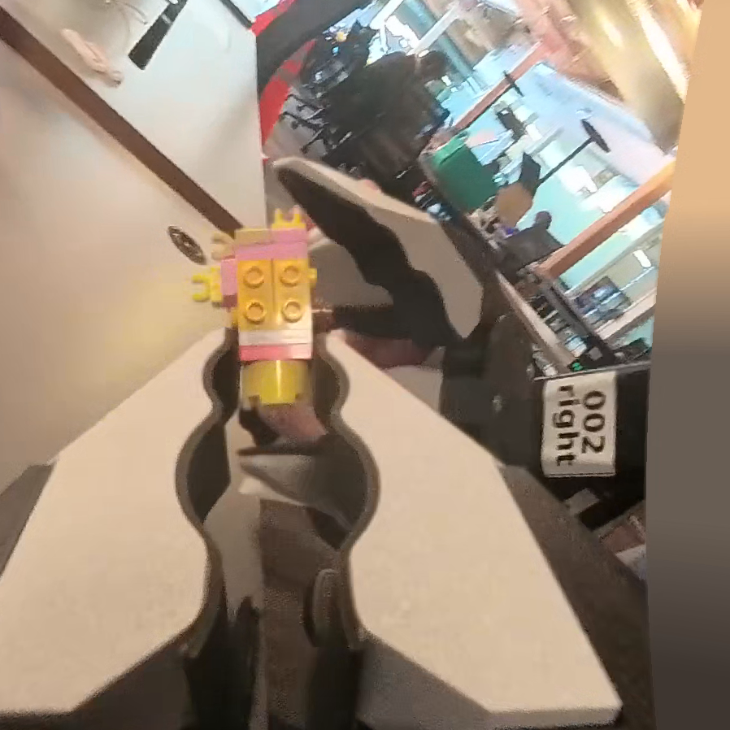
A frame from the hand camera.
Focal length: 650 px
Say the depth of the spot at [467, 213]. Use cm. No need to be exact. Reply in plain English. The photo places the spot at [467, 213] at a depth of 446 centimetres.
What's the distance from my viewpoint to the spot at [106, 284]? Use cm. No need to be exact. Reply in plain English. The estimated depth of the spot at [106, 284] from the camera is 33 centimetres.
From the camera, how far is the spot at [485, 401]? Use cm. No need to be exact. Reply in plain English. The distance between the lens and the spot at [485, 401] is 24 centimetres.
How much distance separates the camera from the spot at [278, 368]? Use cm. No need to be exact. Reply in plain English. The spot at [278, 368] sits 14 centimetres from the camera.
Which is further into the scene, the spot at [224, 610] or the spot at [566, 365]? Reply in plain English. Between the spot at [224, 610] and the spot at [566, 365], the one lying at greater depth is the spot at [566, 365].
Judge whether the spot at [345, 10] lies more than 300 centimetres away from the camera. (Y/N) N
